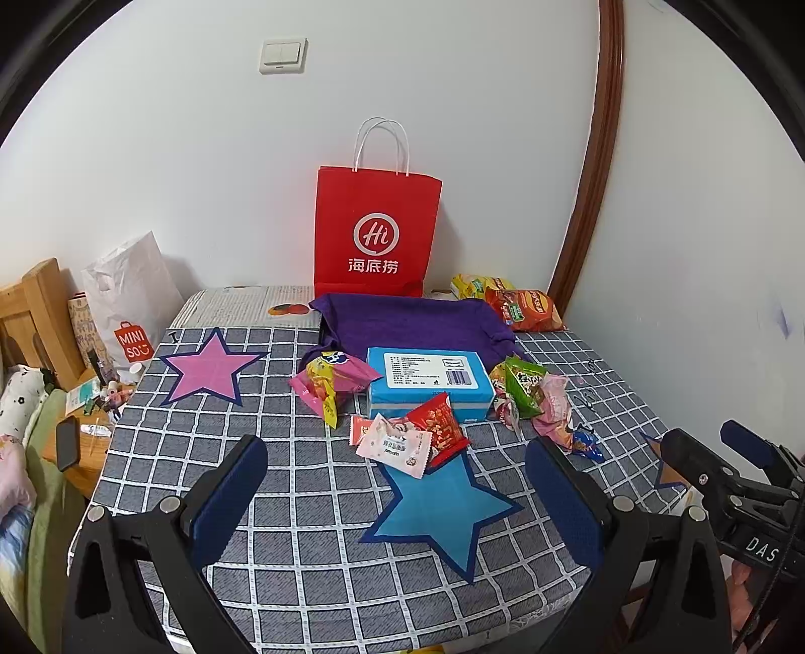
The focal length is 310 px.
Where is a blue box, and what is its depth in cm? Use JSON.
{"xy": [415, 376], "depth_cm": 37.7}
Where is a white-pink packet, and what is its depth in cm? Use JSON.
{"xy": [403, 451], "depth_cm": 32.6}
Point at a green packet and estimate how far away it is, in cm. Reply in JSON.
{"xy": [524, 376], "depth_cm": 38.2}
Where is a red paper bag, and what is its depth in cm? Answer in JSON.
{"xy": [376, 219], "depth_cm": 53.0}
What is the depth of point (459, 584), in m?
0.22
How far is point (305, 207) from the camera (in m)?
0.58
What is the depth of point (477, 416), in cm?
39.6
